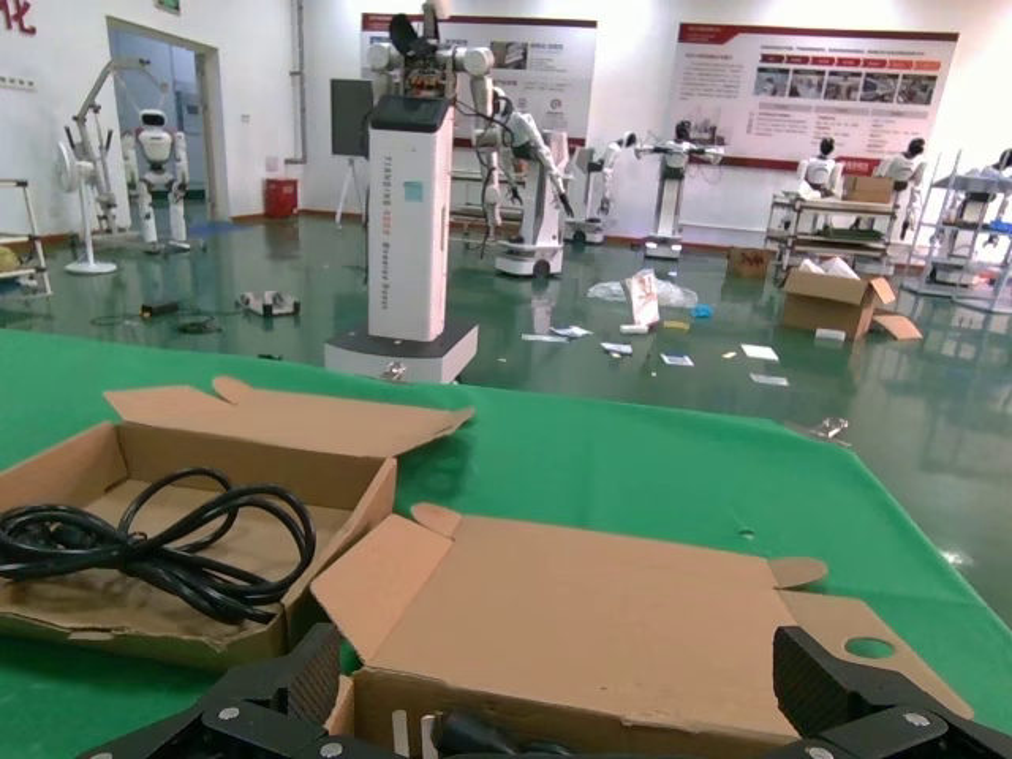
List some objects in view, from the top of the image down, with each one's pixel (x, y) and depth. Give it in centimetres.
red and white poster: [546, 67], 651.9 cm
red and white poster: [769, 97], 616.4 cm
white humanoid robot: [166, 154], 541.1 cm
white humanoid robot: [906, 169], 561.6 cm
white standing fan: [71, 174], 474.0 cm
white humanoid robot: [595, 176], 671.2 cm
white humanoid robot: [821, 176], 584.0 cm
red bin: [280, 195], 685.7 cm
white humanoid robot: [664, 241], 659.1 cm
white humanoid robot: [538, 249], 562.3 cm
metal cart: [32, 275], 415.4 cm
clear plastic bag: [669, 294], 496.6 cm
open brown cardboard box: [815, 301], 448.5 cm
white humanoid robot: [408, 334], 266.0 cm
open brown cardboard box: [336, 454], 49.5 cm
coiled black cable: [37, 541], 39.2 cm
open brown cardboard box: [585, 641], 33.9 cm

